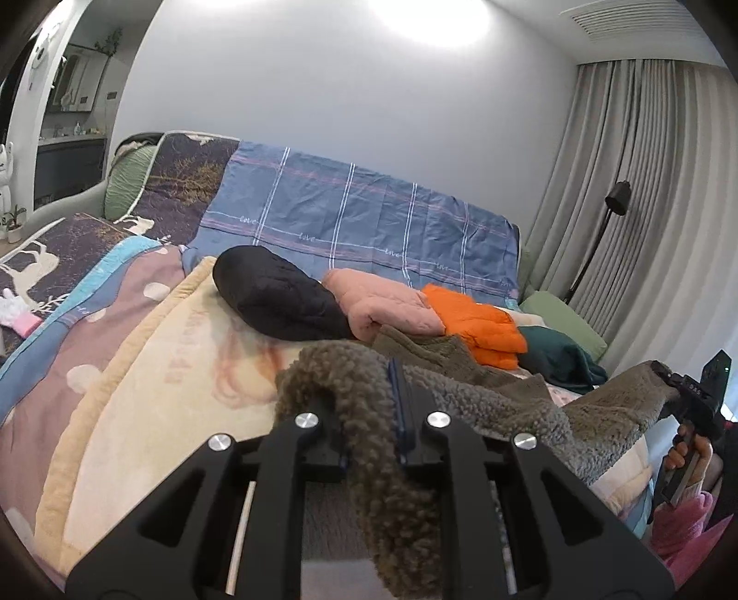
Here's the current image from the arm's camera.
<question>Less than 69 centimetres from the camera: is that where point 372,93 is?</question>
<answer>No</answer>
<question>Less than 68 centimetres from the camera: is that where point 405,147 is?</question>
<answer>No</answer>
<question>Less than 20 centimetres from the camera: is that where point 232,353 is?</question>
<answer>No</answer>
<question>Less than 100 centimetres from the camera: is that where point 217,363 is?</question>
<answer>Yes</answer>
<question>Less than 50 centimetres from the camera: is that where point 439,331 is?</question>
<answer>No</answer>
